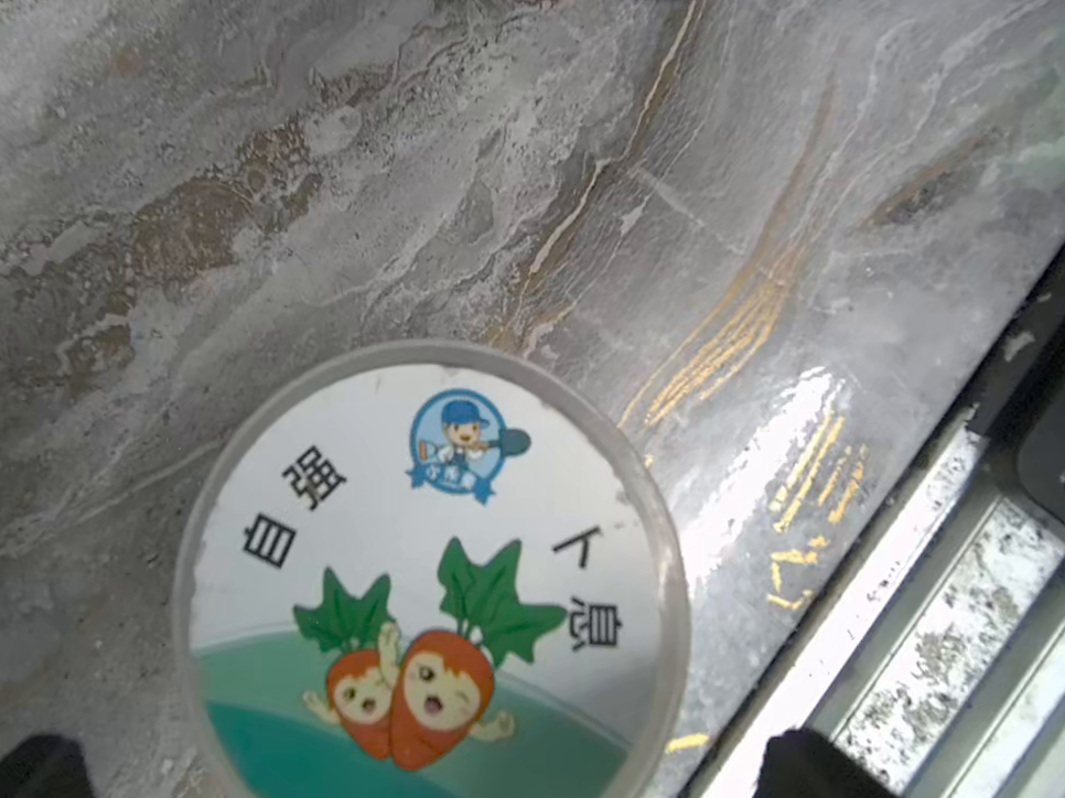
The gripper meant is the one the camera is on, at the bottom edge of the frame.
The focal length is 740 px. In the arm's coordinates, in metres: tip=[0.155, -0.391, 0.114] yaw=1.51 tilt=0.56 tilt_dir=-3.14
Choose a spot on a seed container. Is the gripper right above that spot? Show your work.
Seed container: pixel (429, 623)
Spot straight below the gripper: (429, 719)
Gap right in the picture ≈ 0.000 m
Gap up in the picture ≈ 0.014 m
Picture right, in the arm's axes = (cos(yaw), sin(yaw)) = (cos(1.51), sin(1.51)) = (0.061, 0.998)
Picture up, in the arm's axes = (-sin(yaw), cos(yaw)) = (-0.998, 0.061)
Move = gap right × picture right + gap up × picture up = 0.000 × (0.061, 0.998) + 0.014 × (-0.998, 0.061) = (-0.014, 0.001) m
Target = tip + move = (0.155, -0.391) + (-0.014, 0.001) = (0.141, -0.390) m
Length of the move = √((-0.014)² + 0.001²) = 0.014 m
Lined up (within 0.02 m)? 0.014 < 0.02, so yes
